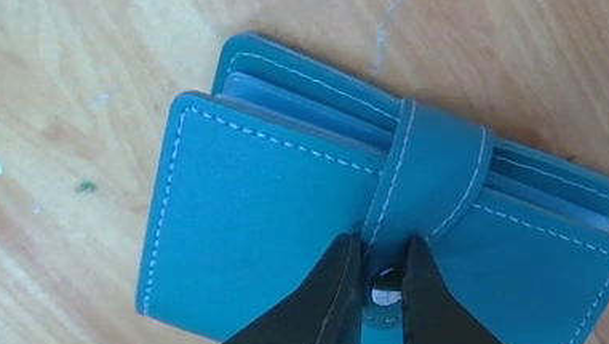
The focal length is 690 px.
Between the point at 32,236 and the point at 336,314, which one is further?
the point at 32,236

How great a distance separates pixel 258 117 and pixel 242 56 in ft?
0.056

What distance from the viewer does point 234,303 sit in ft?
0.556

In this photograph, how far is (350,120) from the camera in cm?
15.5

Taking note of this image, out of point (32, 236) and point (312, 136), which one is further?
point (32, 236)

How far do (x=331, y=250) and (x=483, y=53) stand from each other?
57mm

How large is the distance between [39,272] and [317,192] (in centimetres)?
9.8

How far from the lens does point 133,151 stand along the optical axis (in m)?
0.183

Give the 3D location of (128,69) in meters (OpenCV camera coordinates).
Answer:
(-0.041, -0.025, 0.173)

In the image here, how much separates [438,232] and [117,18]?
8.9 cm

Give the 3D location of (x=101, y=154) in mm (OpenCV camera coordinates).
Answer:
(-51, -5, 185)

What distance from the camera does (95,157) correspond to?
0.611 feet

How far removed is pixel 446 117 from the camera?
0.484 feet

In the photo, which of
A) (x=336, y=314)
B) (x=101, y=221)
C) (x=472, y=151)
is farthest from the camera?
(x=101, y=221)

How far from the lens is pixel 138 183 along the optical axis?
0.187 metres

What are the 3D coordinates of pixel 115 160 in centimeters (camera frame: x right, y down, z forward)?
(-4.7, -0.3, 18.5)

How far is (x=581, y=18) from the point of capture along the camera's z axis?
0.143 metres

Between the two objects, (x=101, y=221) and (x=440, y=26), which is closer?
(x=440, y=26)

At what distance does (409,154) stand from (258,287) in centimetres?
5.1

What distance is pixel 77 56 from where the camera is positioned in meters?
0.174

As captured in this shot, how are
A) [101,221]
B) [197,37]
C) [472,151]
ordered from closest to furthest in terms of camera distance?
1. [472,151]
2. [197,37]
3. [101,221]

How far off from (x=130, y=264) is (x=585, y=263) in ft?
0.401

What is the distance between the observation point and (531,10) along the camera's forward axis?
144 mm
